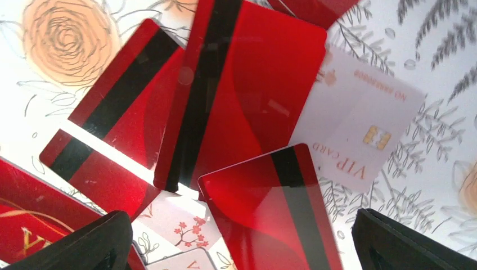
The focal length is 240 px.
Relative to the jaws, the side-to-side position of the red VIP card located at [262, 193] is 0.9 cm right.
The fingertips would draw level with the red VIP card located at [262, 193] after a forward move of 2.4 cm.
